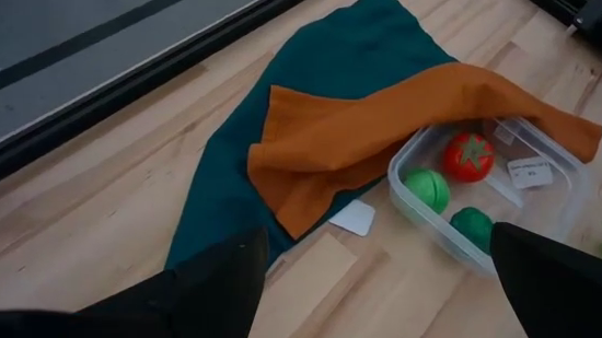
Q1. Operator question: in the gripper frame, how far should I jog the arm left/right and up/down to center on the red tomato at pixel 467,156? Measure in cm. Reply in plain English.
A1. Shift 11.5 cm right and 4.9 cm down.

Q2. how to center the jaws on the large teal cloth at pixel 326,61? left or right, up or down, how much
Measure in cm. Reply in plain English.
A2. Jog 4.0 cm left and 4.4 cm up.

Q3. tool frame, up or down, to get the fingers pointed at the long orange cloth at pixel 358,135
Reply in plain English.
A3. Shift down.

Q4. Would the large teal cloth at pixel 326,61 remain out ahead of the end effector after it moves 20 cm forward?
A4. yes

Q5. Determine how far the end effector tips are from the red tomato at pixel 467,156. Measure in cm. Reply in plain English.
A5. I estimate 29.4 cm.

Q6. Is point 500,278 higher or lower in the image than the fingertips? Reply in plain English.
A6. In the image, point 500,278 appears lower than the fingertips.

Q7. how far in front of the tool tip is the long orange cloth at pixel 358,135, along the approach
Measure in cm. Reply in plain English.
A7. Close to 26.1 cm.

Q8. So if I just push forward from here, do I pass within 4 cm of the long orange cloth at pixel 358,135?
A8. yes

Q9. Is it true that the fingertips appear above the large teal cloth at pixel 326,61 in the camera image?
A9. No.

